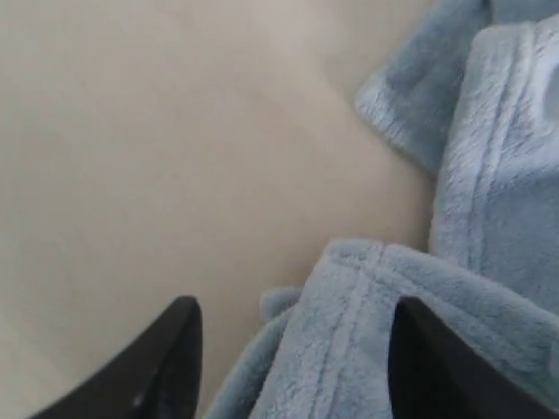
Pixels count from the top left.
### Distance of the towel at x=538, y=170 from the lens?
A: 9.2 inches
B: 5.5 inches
A

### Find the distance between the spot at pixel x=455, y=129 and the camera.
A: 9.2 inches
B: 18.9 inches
A

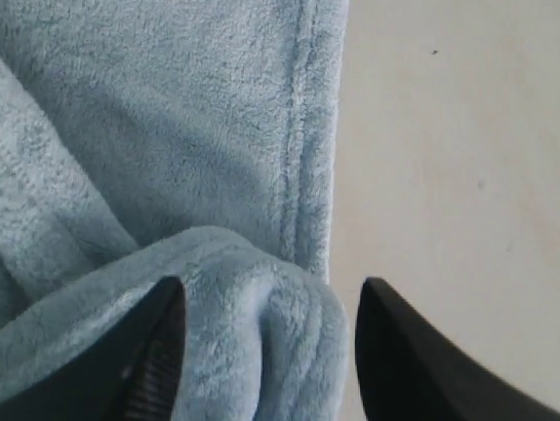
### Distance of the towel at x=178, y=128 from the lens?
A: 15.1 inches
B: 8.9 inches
B

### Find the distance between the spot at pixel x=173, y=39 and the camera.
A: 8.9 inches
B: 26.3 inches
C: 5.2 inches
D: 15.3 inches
A

